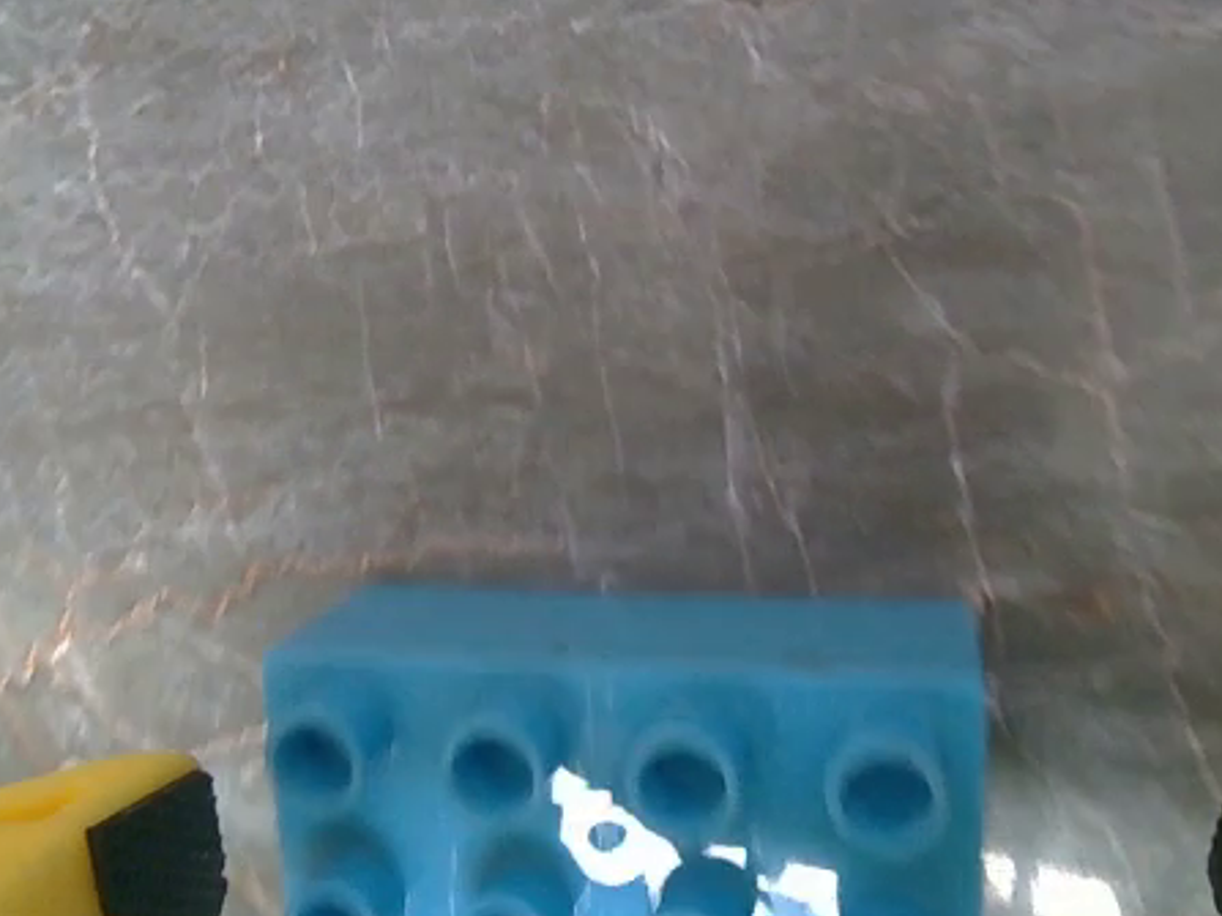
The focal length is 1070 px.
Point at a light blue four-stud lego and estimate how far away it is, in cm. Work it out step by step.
Location: (695, 805)
Edges: (276, 795), (981, 816)
Apparent size = √((981 − 276)² + (816 − 795)²) = 705 px
Actual size ≈ 6.1 cm
Depth = focal length × actual size ÷ apparent size = 1070 × 6.1 ÷ 705 = 9.3 cm
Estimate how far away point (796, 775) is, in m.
0.088
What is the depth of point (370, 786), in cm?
9.4
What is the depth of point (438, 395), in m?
0.109
